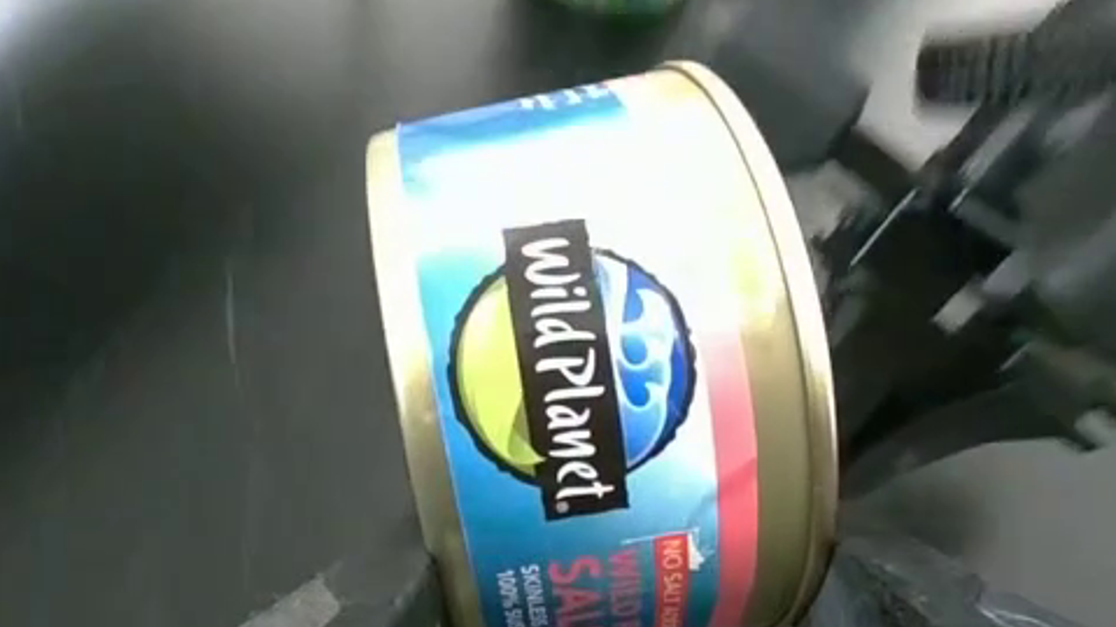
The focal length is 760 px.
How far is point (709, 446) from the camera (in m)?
0.082
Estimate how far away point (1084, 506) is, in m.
0.258
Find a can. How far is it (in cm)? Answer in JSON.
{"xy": [602, 306], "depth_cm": 8.1}
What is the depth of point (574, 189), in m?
0.084
